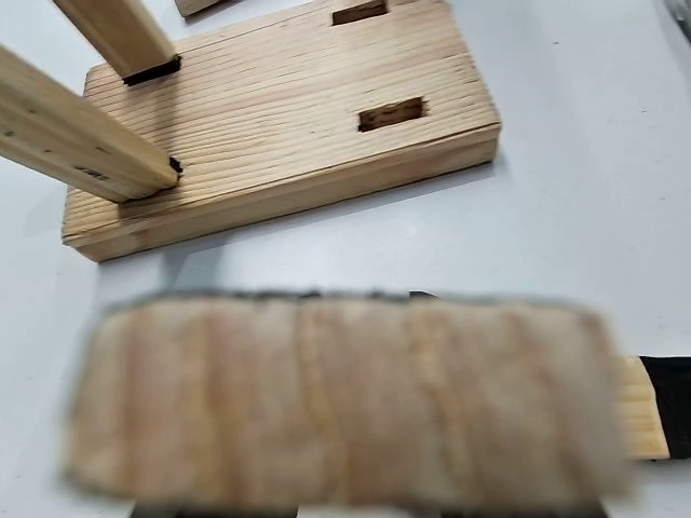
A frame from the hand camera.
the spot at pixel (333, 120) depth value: 18 centimetres
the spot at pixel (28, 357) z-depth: 18 centimetres
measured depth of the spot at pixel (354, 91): 19 centimetres
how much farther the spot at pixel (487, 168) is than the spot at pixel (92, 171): 4 centimetres
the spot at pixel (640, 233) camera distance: 16 centimetres
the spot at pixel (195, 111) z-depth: 20 centimetres
